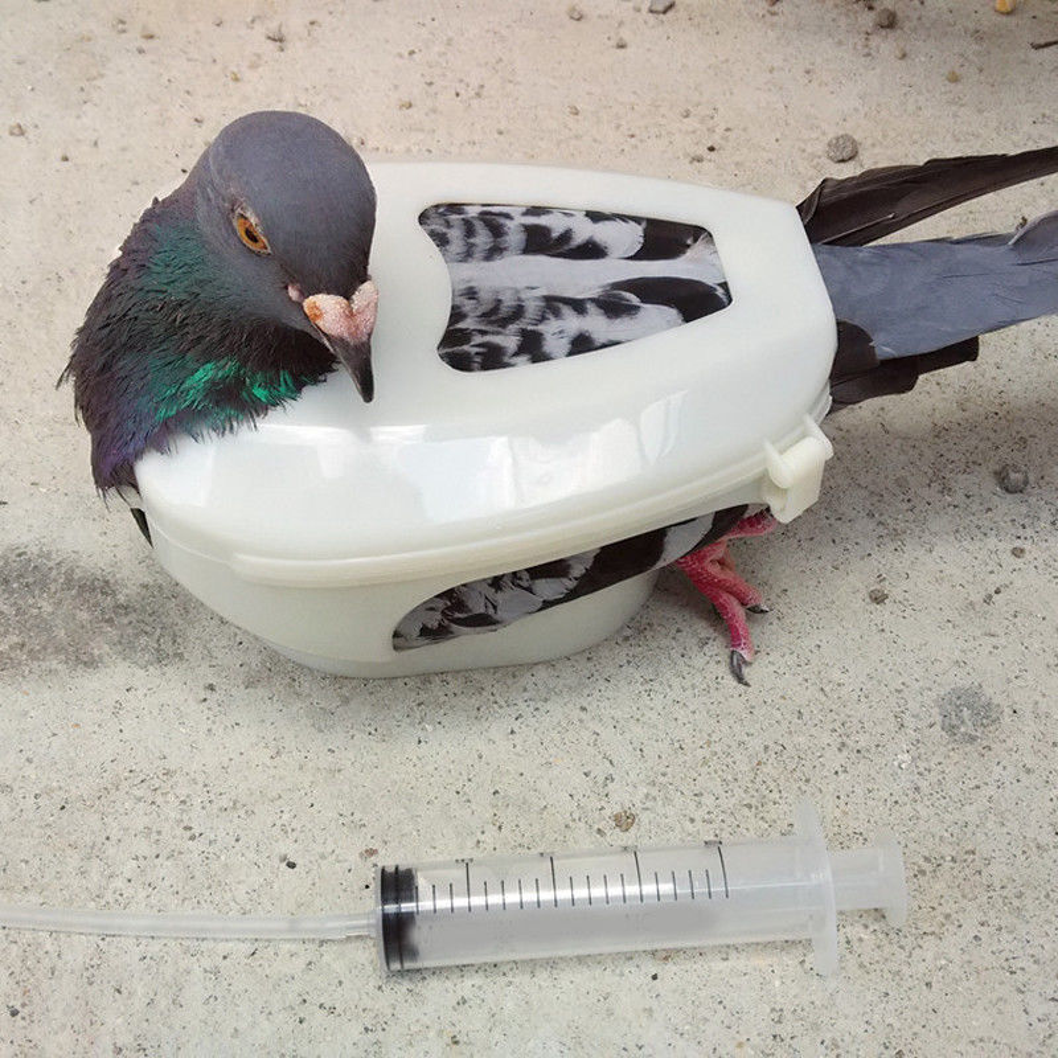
Report the point-to-point distance between the plastic latch at <796, 472> and the white plastic container at <501, 443>. No need to be exact. Reply in plain English. Answer: It's about 62 mm.
How wide do my fingers need to spread to hold the syringe barrel? No need to be exact. Reply in plain English. Answer: My estimate is 20 mm.
Can I get the width of the plastic latch? No need to be exact. Reply in plain English. Answer: Looks like 13 mm.
Depth to the syringe barrel, please. No need to be exact. Reply in plain English. Answer: About 423 mm from the camera.
